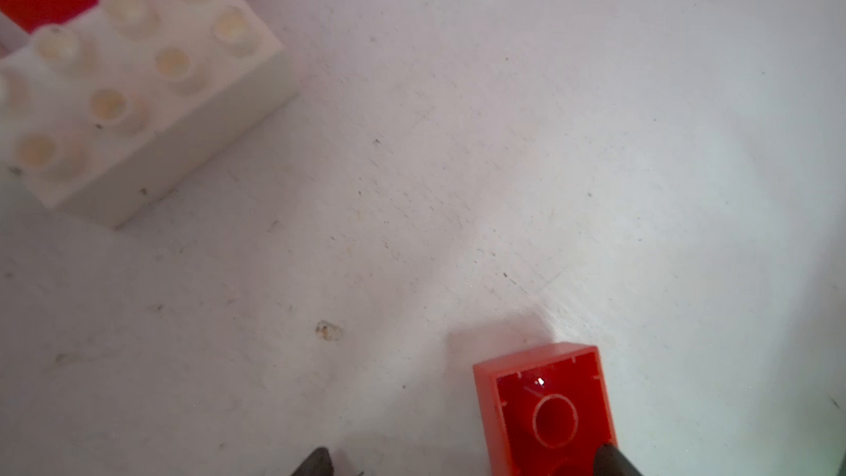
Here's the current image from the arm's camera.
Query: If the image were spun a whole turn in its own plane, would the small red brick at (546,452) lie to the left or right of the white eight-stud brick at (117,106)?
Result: Right
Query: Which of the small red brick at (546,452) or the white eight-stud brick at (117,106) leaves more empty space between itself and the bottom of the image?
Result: The white eight-stud brick
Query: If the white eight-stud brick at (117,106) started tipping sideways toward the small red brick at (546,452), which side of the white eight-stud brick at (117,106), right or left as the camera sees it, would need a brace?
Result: Right
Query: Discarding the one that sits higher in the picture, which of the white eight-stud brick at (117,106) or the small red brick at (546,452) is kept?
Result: The small red brick
